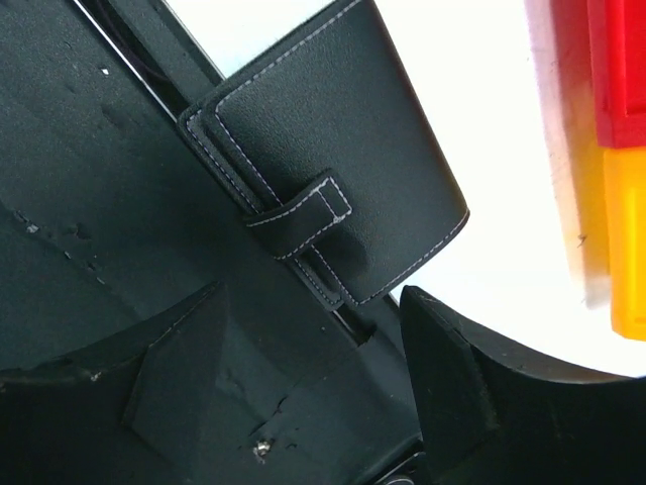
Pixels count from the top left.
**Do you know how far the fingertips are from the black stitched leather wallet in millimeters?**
approximately 56 mm

